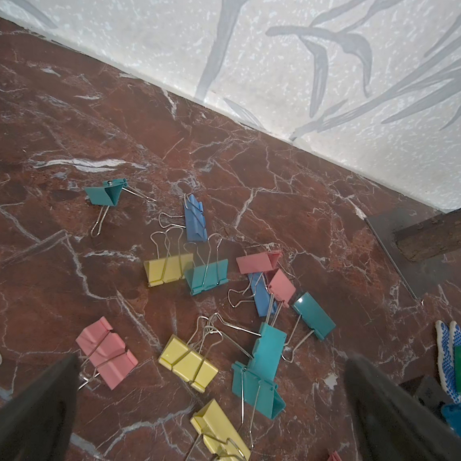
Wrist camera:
Q: If the picture were mirrored top-to-bottom, would the yellow clip at pixel column 180, row 359 then sit nearer the top edge than the pink clip at pixel column 263, row 262?
A: yes
Q: If you widened the canvas to add room next to the yellow clip at pixel column 180, row 359 on the side away from the teal binder clip at pixel column 312, row 312, which edge would you extend, left or right?
A: left
Q: If the teal binder clip at pixel column 312, row 312 got shoved toward the yellow clip at pixel column 180, row 359, would it move to the right from the camera's view?
A: no
Q: Cutting away the image from the bottom up, is the yellow clip at pixel column 180, row 359 gone before the pink clip at pixel column 263, row 262?
A: yes
